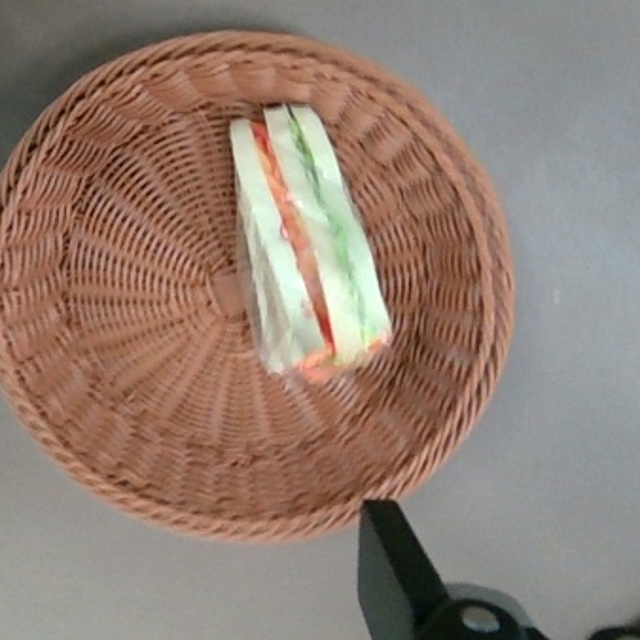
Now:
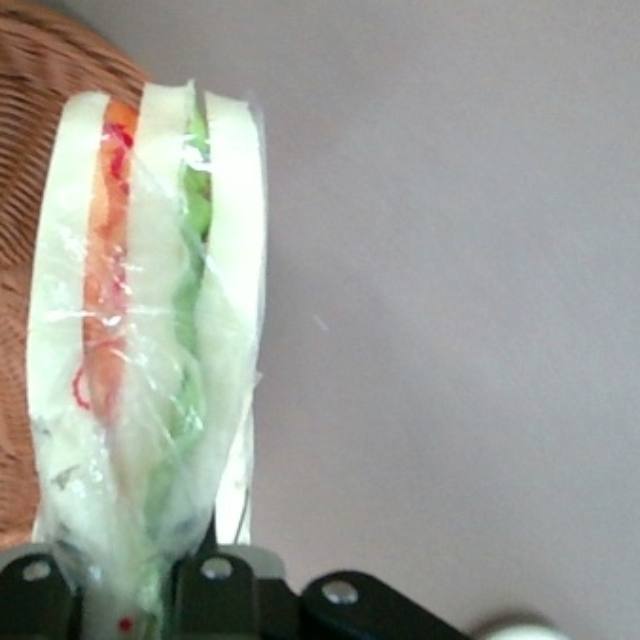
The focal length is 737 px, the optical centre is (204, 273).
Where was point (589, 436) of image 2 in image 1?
out of view
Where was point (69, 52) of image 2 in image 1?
[341, 78]
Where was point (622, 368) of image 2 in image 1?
out of view
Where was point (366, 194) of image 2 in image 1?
[595, 174]
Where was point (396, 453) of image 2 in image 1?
[633, 412]
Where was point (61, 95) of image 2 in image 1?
hidden
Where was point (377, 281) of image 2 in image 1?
[609, 254]
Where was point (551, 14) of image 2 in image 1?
out of view
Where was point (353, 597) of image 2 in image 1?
on the gripper
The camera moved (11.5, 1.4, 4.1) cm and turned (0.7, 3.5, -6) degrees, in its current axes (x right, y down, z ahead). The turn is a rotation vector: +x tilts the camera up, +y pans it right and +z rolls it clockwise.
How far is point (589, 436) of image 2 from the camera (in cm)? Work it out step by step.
Match in image 1: out of view, so can't triangulate
Depth ≈ 41.3 cm
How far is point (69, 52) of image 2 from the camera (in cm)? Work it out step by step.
Match in image 1: (341, 78)
Lens distortion: small
Without the rotation = (341, 78) rotated by (-0.7, -3.5, 6) degrees = (313, 102)
Disparity in x = 313 - 69 = 244 px
Pixels from centre = 313 - 204 = 109 px
Depth = (focal length * move right - pixels from centre * move ahead) / disparity = (737 * 11.5 - 109 * 4.1) / 244 = (8475.5 - 446.9) / 244 = 8028.6 / 244 = 32.9 cm
